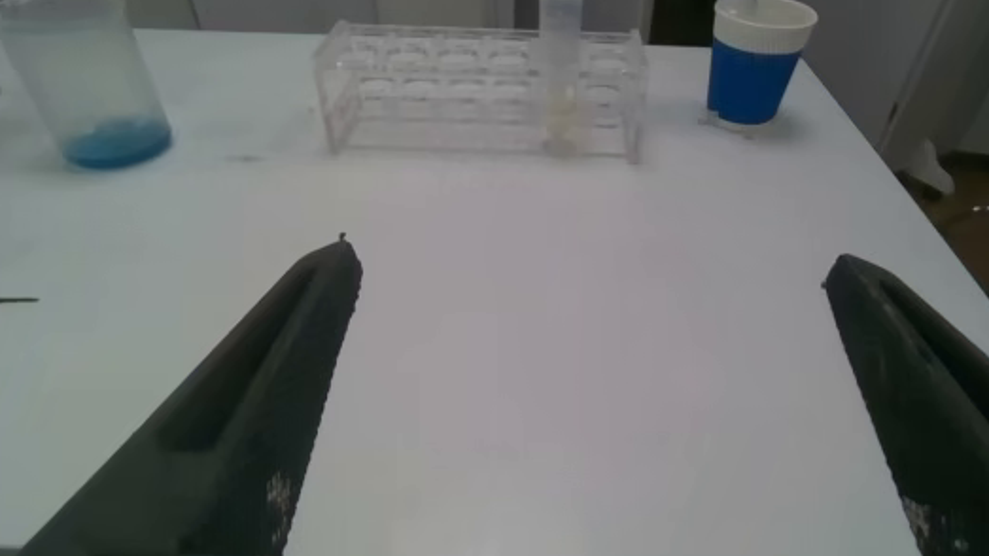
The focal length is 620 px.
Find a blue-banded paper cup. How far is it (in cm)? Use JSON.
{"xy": [763, 33], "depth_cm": 45.3}
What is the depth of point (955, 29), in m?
1.438
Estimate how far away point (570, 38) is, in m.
0.436
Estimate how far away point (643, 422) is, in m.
0.296
